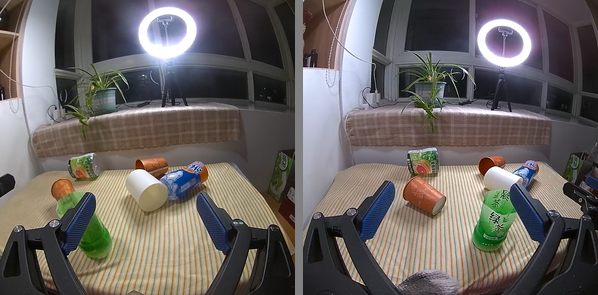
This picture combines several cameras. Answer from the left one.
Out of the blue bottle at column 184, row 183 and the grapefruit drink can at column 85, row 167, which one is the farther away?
The grapefruit drink can.
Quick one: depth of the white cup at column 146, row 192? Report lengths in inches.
11.2in.
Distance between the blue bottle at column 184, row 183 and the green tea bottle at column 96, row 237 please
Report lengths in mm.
218mm.
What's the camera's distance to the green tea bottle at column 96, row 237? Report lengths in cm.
18.7cm.
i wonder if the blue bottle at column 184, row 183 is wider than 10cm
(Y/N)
N.
